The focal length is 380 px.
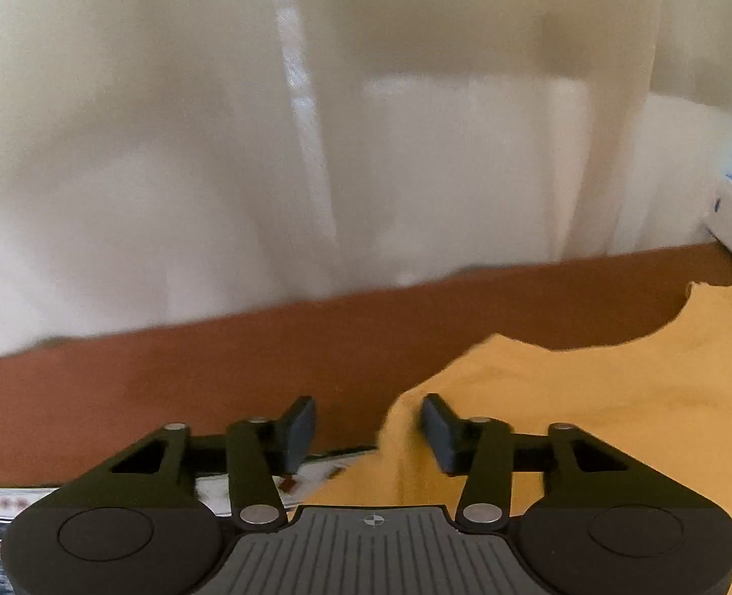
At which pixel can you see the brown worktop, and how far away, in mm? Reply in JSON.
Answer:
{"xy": [153, 374], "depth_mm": 201}

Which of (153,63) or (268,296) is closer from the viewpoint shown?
(153,63)

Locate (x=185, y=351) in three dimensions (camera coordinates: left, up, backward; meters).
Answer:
(0.109, -0.032, -0.211)

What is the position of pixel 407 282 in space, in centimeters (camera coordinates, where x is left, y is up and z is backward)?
(-2.5, 0.9, -23.4)

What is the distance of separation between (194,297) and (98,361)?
0.282 ft

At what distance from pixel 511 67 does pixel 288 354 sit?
0.187m

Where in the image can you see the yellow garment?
(584, 415)

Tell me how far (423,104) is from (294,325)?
0.139 m

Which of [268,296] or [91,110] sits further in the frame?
[268,296]

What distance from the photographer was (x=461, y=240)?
0.715 ft

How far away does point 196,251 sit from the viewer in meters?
0.200

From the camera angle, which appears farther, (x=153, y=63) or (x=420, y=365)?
(x=420, y=365)

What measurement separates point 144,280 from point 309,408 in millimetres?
150

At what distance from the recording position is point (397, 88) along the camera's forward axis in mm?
152

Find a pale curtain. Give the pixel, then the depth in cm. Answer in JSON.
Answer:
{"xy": [305, 146], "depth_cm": 16.8}

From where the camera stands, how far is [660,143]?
6.85 inches

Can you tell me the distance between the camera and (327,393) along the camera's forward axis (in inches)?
7.42

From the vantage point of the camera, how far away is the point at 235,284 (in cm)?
21.9

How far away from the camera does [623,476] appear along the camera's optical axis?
6.0cm

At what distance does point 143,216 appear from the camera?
7.02 inches
